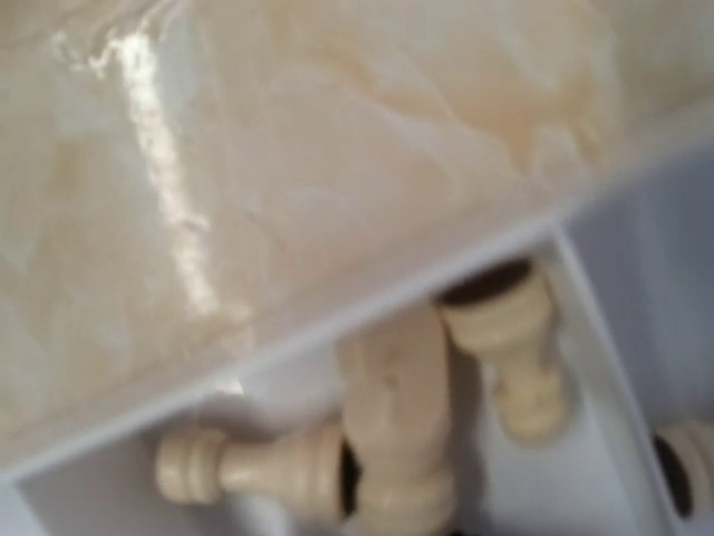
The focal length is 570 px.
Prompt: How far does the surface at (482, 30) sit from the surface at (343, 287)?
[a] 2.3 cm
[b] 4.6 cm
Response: b

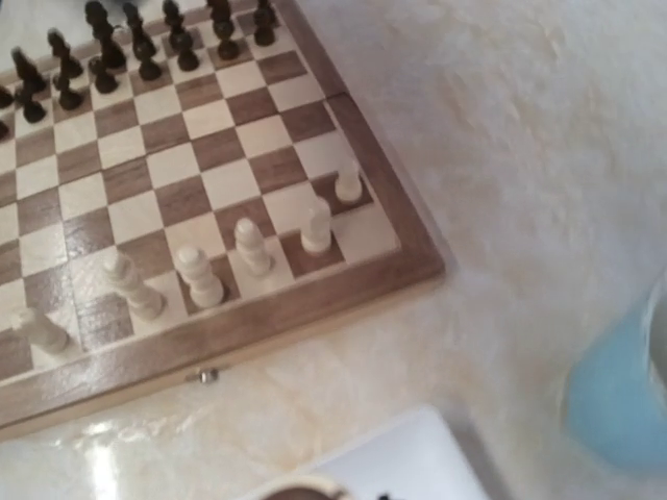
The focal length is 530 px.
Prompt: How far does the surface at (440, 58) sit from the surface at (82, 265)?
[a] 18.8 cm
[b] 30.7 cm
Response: b

